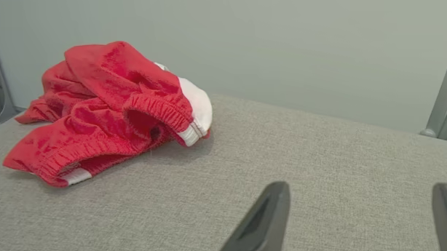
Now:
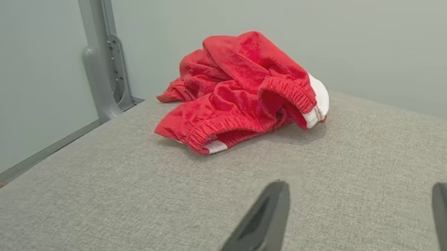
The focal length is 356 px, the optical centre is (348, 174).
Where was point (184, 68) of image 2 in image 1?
[46, 84]
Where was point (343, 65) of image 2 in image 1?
[251, 63]
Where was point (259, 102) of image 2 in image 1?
[126, 122]
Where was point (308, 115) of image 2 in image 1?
[184, 133]
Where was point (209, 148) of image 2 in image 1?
[67, 179]
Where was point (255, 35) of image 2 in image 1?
[122, 45]
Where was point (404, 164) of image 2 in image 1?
[295, 177]
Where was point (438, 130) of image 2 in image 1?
[337, 135]
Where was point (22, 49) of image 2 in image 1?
out of view
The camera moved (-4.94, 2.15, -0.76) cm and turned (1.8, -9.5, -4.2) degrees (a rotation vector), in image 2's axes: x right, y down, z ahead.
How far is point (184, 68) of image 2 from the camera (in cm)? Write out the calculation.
In image 1: (46, 84)
Lens distortion: too large to triangulate
Depth: about 40.4 cm
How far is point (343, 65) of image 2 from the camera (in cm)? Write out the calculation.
In image 1: (251, 63)
Lens distortion: small
Without the rotation = (251, 63) rotated by (-1.8, 9.5, 4.2) degrees = (320, 74)
Parallax in x = 320 - 343 = -23 px
Pixels from centre = 320 - 348 = -28 px
Depth = (focal length * move right - pixels from centre * move ahead) / parallax = (356 * (-4.94) - (-28) * (-0.76)) / (-23) = (-1758.64 - 21.28) / (-23) = -1779.92 / (-23) = 77.4 cm
